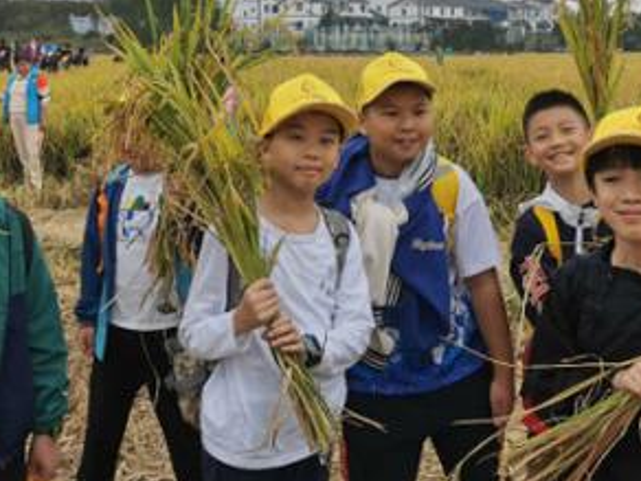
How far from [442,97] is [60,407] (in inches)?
319

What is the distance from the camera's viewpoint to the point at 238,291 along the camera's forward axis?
2104 millimetres

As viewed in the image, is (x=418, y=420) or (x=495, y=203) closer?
(x=418, y=420)

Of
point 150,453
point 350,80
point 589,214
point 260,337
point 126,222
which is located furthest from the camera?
point 350,80

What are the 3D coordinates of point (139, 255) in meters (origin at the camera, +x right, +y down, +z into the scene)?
(-0.58, 0.05, 2.96)

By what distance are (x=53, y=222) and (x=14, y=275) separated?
6272mm

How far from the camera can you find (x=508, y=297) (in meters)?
5.58

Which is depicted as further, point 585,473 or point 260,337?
point 260,337

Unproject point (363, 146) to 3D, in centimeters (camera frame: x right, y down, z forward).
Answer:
(11, -24, 236)

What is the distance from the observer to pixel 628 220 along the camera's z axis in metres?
1.70

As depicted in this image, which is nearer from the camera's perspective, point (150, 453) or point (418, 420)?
point (418, 420)

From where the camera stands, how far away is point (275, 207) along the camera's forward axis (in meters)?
2.16

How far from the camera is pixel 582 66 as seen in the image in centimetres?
260

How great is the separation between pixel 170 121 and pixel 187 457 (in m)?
1.28

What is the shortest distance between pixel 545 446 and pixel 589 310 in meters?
0.26

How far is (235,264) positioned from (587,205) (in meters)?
0.99

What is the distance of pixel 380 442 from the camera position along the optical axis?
2321 mm

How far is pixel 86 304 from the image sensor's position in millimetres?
3100

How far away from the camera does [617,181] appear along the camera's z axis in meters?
1.73

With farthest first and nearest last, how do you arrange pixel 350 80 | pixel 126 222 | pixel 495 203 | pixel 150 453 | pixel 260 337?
pixel 350 80
pixel 495 203
pixel 150 453
pixel 126 222
pixel 260 337

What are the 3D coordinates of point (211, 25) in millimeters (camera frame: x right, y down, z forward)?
(-308, -610, 2628)

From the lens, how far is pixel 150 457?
377 cm

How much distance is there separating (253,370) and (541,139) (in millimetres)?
1009
